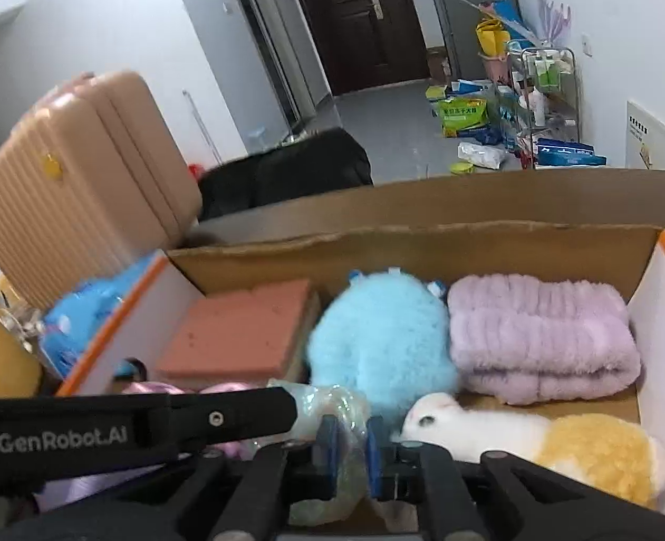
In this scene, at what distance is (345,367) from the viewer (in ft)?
0.643

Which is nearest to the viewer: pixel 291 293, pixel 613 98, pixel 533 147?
pixel 291 293

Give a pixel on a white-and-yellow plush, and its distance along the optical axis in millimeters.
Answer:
(560, 443), 108 millimeters

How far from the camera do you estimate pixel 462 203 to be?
1.129 ft

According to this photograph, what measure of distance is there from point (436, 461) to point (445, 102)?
263.5 cm

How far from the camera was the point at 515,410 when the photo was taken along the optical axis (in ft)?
0.569

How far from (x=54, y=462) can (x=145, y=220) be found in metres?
0.350

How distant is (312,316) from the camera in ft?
0.789

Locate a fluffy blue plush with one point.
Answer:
(381, 343)

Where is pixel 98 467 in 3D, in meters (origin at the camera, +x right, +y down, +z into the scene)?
(-0.053, 0.041, 0.068)

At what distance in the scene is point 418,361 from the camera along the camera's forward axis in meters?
0.176

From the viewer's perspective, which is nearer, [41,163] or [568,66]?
[41,163]

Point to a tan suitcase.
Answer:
(80,180)

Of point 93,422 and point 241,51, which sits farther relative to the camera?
point 241,51

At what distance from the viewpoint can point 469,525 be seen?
5.3 cm

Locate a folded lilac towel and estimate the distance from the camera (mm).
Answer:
(540, 333), 166 mm

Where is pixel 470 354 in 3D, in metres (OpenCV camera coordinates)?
(0.065, 0.038, 0.174)

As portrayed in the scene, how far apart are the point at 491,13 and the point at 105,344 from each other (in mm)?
2413

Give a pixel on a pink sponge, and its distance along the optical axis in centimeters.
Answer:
(238, 331), 24.0 centimeters

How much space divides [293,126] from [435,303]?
3521mm

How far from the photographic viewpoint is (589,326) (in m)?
0.159

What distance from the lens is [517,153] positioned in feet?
6.322
